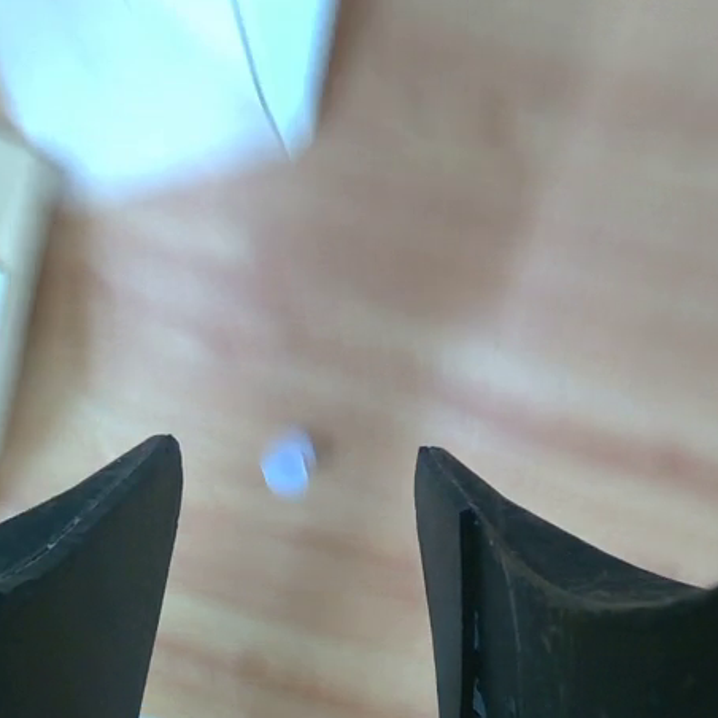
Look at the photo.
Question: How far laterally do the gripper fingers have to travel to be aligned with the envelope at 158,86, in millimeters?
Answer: Left 62 millimeters.

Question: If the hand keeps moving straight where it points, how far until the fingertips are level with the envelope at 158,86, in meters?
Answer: ~0.188 meters.

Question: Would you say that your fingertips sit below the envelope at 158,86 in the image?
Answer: Yes.

